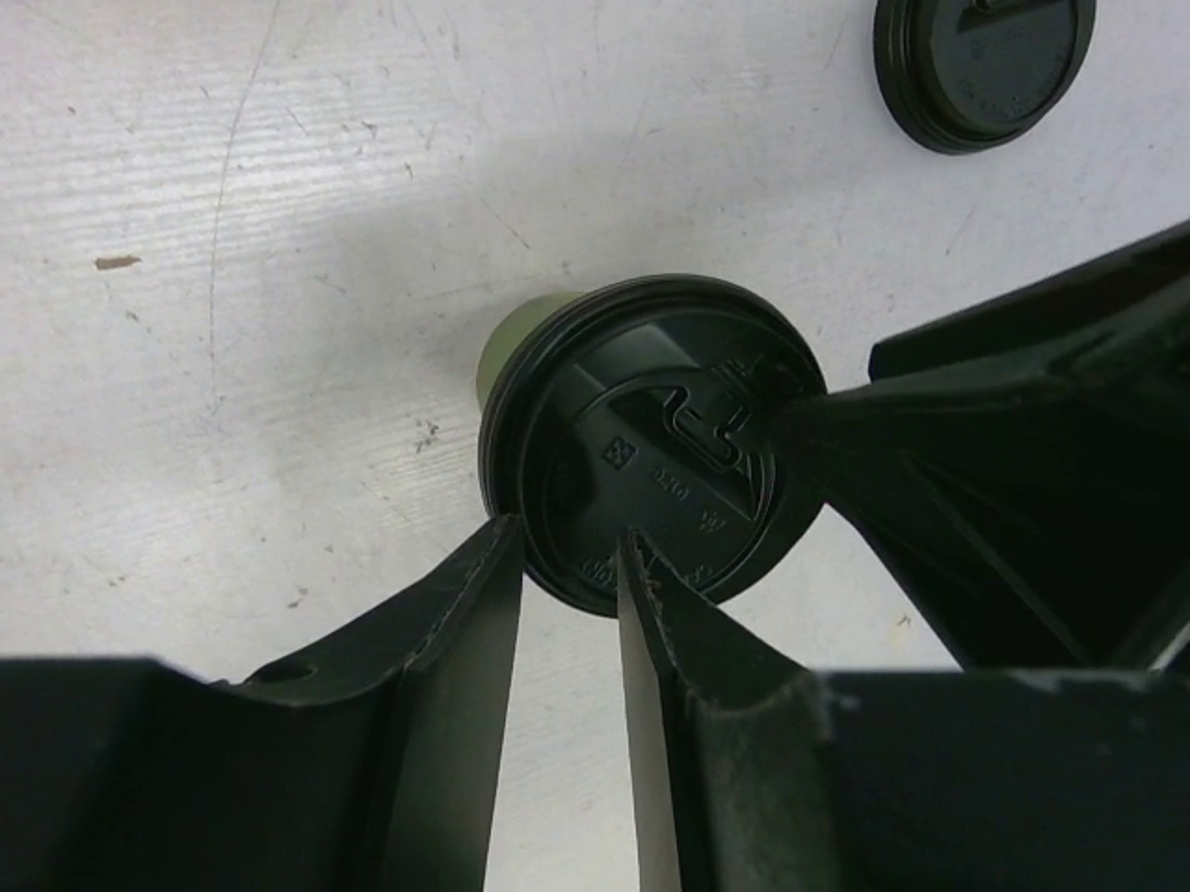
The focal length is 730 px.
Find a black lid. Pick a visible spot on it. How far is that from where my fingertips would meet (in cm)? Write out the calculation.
Where the fingertips would meet: at (566, 538), depth ≈ 14.9 cm
Black lid: at (969, 69), depth ≈ 27.6 cm
Forward = object depth - fingertip depth = 27.6 - 14.9 = 12.7 cm
Right of the fingertips ≈ 15.0 cm
Down from the fingertips ≈ -16.4 cm
Distance = √(forward² + right² + down²) = √(12.7² + 15.0² + (-16.4)²) = 25.6 cm
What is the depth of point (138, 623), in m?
0.26
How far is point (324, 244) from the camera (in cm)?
24.4
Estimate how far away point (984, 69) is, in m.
0.28
